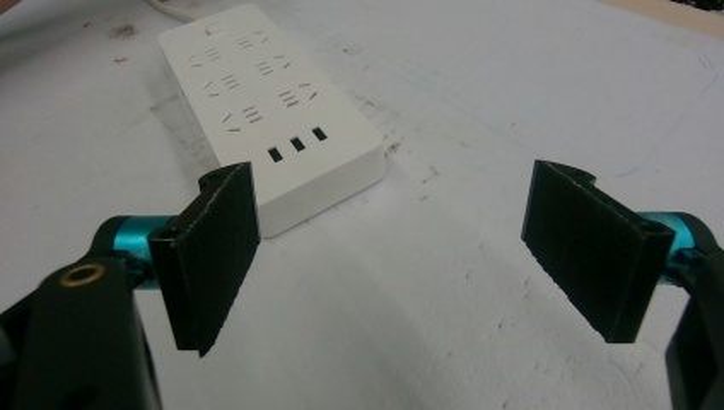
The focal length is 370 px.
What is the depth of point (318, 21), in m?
0.353
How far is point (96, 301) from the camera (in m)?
0.060
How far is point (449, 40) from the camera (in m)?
0.315
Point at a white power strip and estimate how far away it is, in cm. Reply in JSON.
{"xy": [280, 122], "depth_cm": 22.4}
